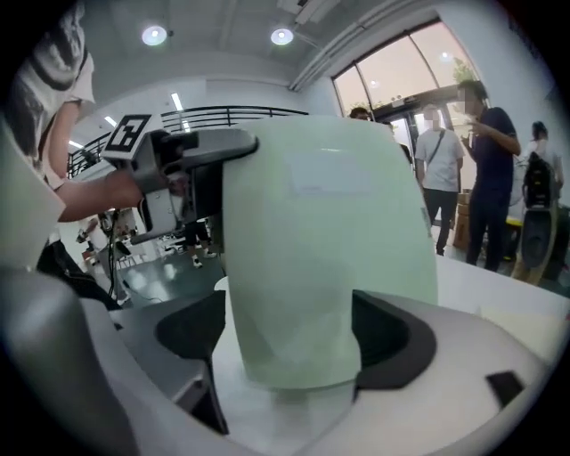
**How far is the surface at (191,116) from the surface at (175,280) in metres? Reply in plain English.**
I get 3.9 metres.

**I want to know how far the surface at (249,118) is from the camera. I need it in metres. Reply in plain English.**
About 3.2 metres.

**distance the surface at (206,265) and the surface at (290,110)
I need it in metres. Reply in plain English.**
Around 4.9 metres.

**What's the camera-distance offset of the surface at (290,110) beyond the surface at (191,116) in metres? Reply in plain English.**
1.1 metres more distance.

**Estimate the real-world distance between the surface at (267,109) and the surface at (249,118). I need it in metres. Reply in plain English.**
Estimated: 0.7 metres.

